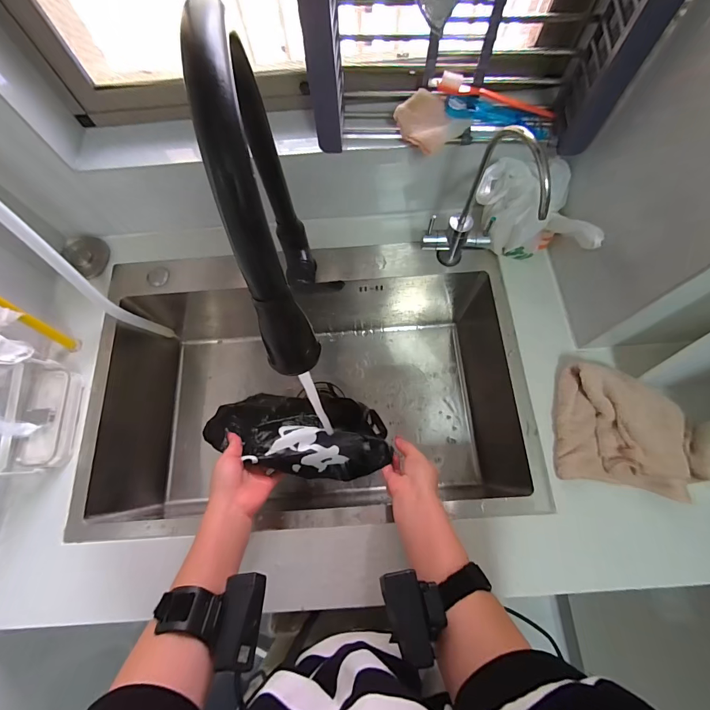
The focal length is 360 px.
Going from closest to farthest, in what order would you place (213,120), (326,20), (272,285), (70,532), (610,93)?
(213,120), (272,285), (326,20), (610,93), (70,532)

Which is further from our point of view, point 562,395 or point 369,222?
point 369,222

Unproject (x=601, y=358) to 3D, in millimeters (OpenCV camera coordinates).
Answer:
(373, 5, 544)

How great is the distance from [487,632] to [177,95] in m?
0.82

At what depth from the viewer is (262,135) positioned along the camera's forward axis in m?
0.36

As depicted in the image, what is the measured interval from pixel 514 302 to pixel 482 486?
13.04 inches

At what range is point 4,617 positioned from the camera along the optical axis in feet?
1.47

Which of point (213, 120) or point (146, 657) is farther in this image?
point (146, 657)

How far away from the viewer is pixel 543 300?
55.4 cm

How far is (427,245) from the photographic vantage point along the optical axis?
56.0cm

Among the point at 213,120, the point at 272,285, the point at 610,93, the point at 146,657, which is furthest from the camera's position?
the point at 610,93

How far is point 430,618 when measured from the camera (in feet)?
0.99

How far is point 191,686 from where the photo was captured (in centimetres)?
28.3

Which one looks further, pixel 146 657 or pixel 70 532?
pixel 70 532

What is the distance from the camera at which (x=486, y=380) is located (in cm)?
61.9

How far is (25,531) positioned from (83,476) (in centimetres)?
9.3

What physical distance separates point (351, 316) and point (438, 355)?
19.8 centimetres

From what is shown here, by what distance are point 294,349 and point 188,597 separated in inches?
9.40

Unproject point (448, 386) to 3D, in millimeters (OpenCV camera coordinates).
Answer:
(189, 64, 730)

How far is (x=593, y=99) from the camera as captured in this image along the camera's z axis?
0.41 metres

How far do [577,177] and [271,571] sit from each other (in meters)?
0.67

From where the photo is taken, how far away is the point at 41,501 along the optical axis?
19.47 inches

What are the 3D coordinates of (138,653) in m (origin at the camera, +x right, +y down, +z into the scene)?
(-0.173, 0.239, 0.288)
